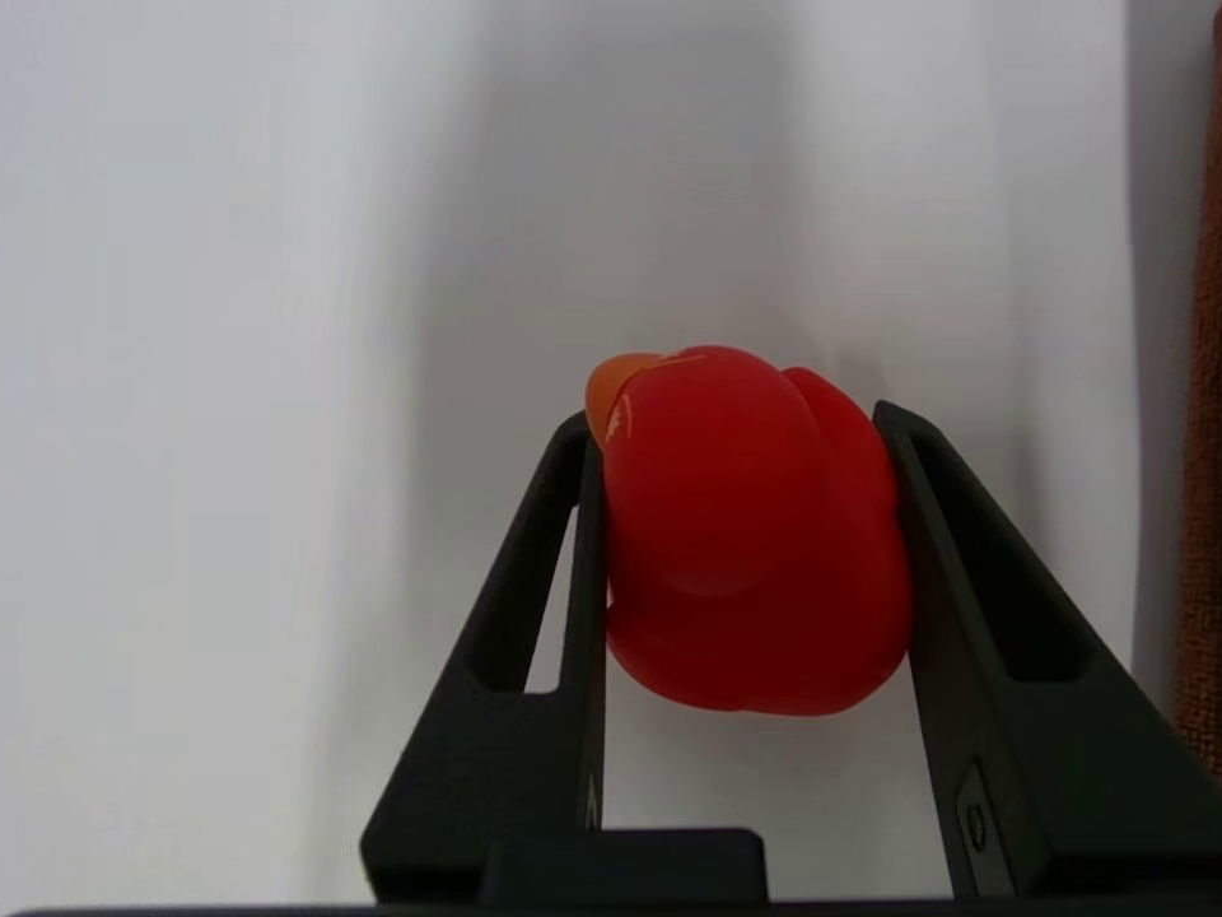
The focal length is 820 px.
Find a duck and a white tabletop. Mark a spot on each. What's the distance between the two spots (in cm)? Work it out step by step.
Duck: at (755, 536), depth ≈ 9.3 cm
White tabletop: at (182, 446), depth ≈ 15.4 cm
Gap in the image plane ≈ 10.4 cm
Depth gap = 15.4 - 9.3 = 6.1 cm
Straight-line distance = √(gap in the image plane² + depth gap²) = √(10.4² + 6.1²) = 12.1 cm
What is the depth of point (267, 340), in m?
0.156
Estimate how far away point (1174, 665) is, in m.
0.131
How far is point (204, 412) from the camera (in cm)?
15.5
